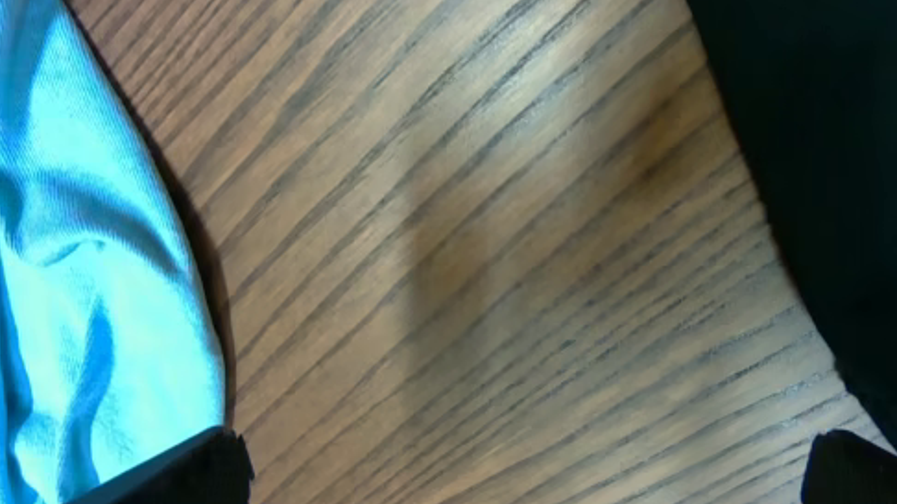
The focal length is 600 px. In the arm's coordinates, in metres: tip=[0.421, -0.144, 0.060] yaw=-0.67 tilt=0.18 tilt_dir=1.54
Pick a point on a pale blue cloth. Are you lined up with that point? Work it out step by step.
Pale blue cloth: at (82, 366)
Where the gripper would land: (553, 302)
Offset right in the image ~ -0.144 m
Offset up in the image ~ -0.029 m
Image right, in the arm's axes = (cos(yaw), sin(yaw)) = (cos(-0.67), sin(-0.67)) = (0.784, -0.621)
Image up, in the arm's axes = (-sin(yaw), cos(yaw)) = (0.621, 0.784)
Move = offset right * image right + offset up * image up = -0.144 * (0.784, -0.621) + (-0.029) * (0.621, 0.784) = (-0.131, 0.067) m
Target = tip + move = (0.421, -0.144) + (-0.131, 0.067) = (0.290, -0.077) m
Distance to move = sqrt((-0.131)**2 + 0.067**2) = 0.147 m
Lined up (within 0.02 m)? 0.147 >= 0.02, so no
